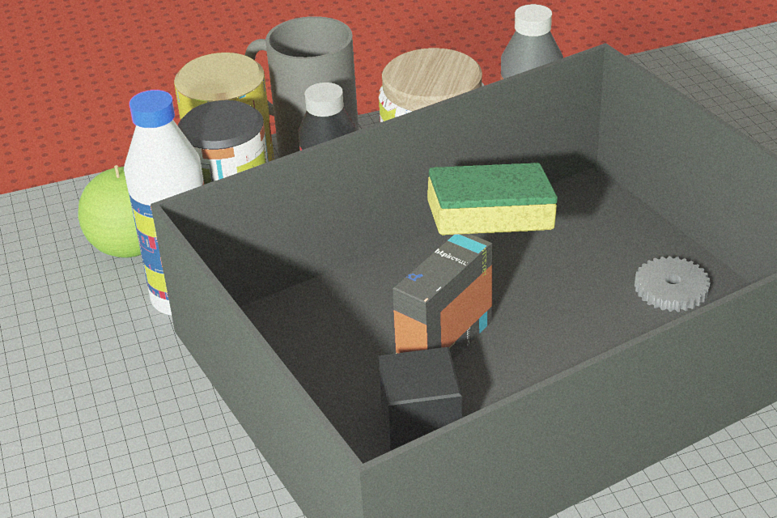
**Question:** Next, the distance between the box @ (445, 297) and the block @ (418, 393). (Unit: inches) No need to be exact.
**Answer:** Approx. 3 inches

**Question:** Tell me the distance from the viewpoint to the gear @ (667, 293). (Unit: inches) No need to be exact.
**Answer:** Approx. 39 inches

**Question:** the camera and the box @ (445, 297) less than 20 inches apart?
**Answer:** No

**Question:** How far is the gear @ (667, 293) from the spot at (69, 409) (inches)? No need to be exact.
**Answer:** Approx. 18 inches

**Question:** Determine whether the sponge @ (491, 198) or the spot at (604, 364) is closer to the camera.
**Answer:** The spot at (604, 364)

